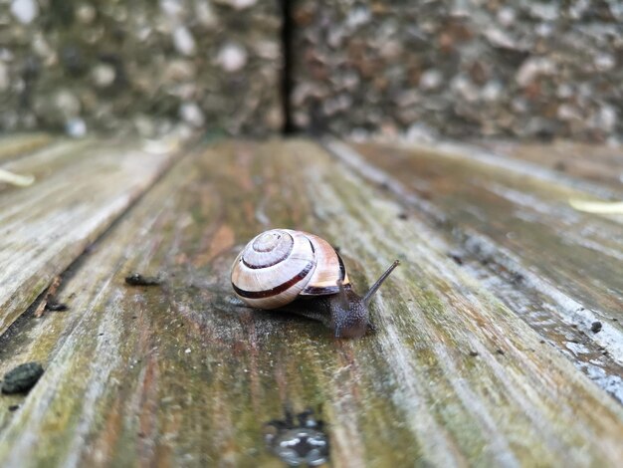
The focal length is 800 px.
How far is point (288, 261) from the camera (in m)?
0.14
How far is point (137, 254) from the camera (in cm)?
14.9
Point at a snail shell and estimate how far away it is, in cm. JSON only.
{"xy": [286, 269], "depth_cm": 14.1}
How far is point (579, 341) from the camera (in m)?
0.12
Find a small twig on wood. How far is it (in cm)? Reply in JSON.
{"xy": [48, 296], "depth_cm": 13.0}
